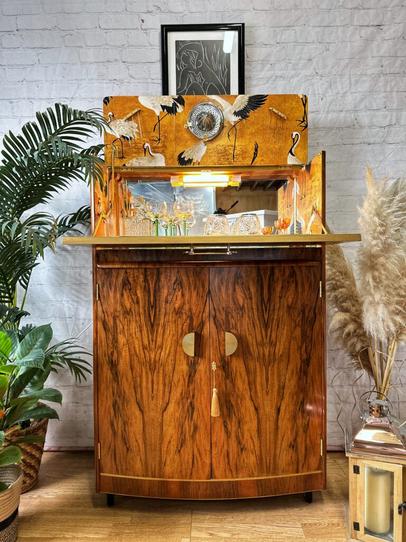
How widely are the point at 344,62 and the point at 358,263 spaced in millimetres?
1221

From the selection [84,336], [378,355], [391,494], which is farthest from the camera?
[84,336]

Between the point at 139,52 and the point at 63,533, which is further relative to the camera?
the point at 139,52

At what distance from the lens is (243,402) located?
1.52 meters

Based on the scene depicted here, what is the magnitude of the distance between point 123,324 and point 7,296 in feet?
2.02

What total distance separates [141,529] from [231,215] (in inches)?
56.1

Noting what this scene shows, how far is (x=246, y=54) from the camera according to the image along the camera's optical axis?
2.09m

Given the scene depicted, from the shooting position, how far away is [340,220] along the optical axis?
2.15m

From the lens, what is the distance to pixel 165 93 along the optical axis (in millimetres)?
2078

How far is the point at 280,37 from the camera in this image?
209cm

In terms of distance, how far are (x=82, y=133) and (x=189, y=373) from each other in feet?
3.66

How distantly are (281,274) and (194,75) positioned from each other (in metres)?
1.28

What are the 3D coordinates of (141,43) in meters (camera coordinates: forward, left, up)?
(2.09, 0.34, 1.25)

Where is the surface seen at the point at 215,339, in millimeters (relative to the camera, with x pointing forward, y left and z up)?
(1509, -52, -270)

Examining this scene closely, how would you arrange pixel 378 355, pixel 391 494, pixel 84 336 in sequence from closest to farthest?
1. pixel 391 494
2. pixel 378 355
3. pixel 84 336

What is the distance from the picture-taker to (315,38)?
208cm

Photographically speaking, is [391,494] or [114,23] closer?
[391,494]

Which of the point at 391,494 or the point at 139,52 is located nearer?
the point at 391,494

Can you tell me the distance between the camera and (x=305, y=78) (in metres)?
2.10

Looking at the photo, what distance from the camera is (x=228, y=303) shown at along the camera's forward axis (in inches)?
59.3

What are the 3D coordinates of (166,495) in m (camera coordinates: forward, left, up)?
(1.53, 0.15, -0.90)

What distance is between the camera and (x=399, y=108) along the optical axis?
6.90ft

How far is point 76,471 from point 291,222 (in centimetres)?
167
